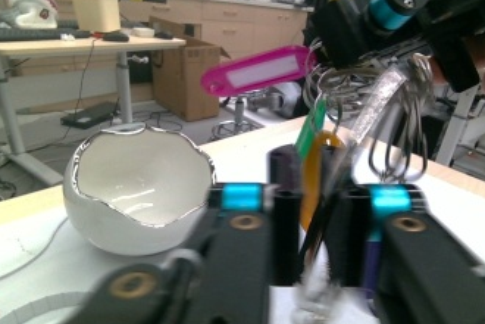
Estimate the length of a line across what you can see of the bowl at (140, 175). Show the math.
True size ≈ 13.0 cm
Edges: (120, 254), (152, 127)
Size in the image = √((152 − 120)² + (254 − 127)²) = 131 px
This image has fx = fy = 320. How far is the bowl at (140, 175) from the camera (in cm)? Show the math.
Distance = focal length × true size / size in the image = 320 × 13.0 / 131 = 31.8 cm
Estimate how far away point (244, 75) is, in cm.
13.5
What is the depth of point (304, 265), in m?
0.085
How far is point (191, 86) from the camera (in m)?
2.266
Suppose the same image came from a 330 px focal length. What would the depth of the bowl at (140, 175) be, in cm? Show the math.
Distance = focal length × true size / size in the image = 330 × 13.0 / 131 = 32.7 cm
